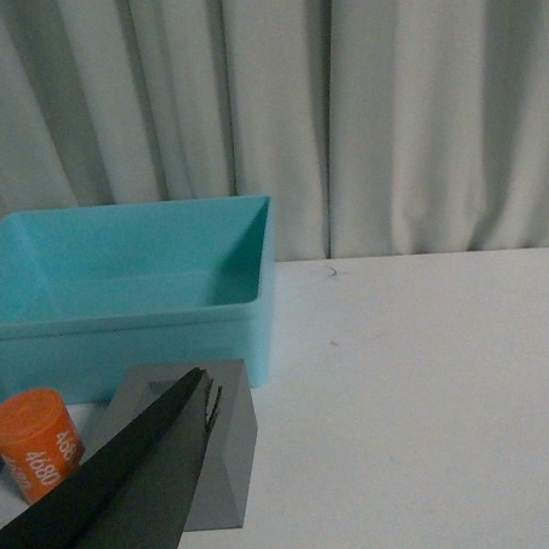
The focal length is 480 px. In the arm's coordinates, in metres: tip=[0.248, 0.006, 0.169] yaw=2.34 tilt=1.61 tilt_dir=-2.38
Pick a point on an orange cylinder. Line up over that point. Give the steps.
Orange cylinder: pixel (32, 430)
Going straight down, the gripper lands: below the picture
Gap right in the picture ≈ -0.227 m
Gap up in the picture ≈ 0.158 m
Picture right, in the arm's axes = (cos(yaw), sin(yaw)) = (cos(2.34), sin(2.34)) = (-0.696, 0.718)
Picture up, in the arm's axes = (-sin(yaw), cos(yaw)) = (-0.718, -0.696)
Move = gap right × picture right + gap up × picture up = -0.227 × (-0.696, 0.718) + 0.158 × (-0.718, -0.696) = (0.045, -0.273) m
Target = tip + move = (0.248, 0.006) + (0.045, -0.273) = (0.293, -0.267) m
Length of the move = √(0.045² + (-0.273)²) = 0.277 m
Lined up already (within 0.02 m)? 0.277 ≥ 0.02, so no
